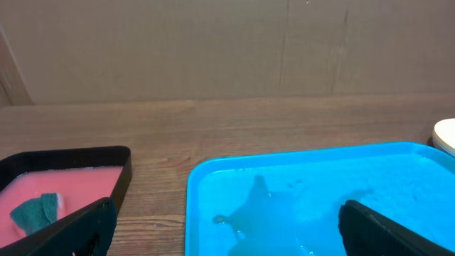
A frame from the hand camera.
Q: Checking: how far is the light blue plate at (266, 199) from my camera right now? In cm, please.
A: 31.3 centimetres
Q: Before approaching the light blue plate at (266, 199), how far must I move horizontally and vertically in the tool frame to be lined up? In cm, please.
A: 5.2 centimetres right and 15.2 centimetres down
